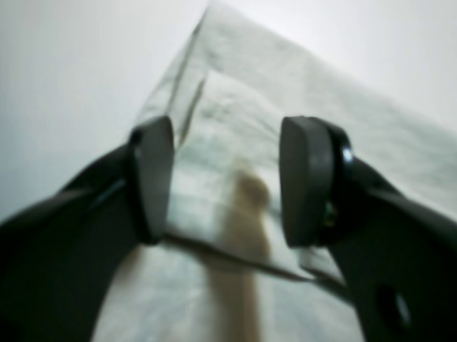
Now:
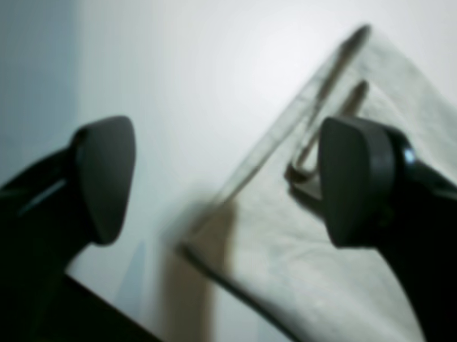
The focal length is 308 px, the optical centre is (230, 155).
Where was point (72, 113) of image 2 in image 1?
out of view
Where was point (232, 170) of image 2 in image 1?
hidden
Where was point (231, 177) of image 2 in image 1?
hidden
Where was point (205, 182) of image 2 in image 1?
hidden
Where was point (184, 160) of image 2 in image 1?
hidden
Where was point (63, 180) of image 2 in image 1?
on the gripper
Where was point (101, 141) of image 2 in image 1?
on the gripper
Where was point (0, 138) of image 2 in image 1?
out of view
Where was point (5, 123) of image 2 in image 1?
out of view
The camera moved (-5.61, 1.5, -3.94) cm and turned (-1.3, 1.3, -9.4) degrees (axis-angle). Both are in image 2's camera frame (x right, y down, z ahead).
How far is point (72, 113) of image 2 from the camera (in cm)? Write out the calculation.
Match in image 1: out of view, so can't triangulate
Depth ≈ 17.0 cm
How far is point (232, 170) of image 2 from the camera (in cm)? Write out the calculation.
Match in image 1: hidden, so can't triangulate
Depth ≈ 18.2 cm
